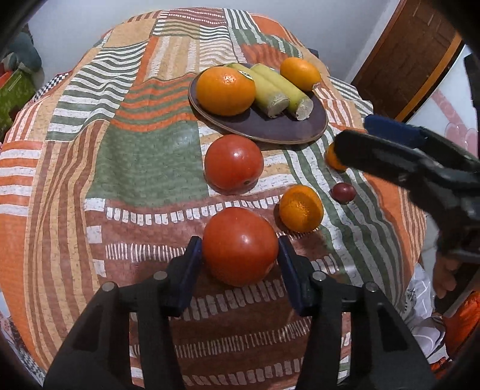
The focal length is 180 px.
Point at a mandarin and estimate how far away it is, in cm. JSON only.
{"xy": [301, 208], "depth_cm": 12.7}
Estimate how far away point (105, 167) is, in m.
0.13
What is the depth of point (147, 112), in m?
0.19
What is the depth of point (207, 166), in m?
0.14
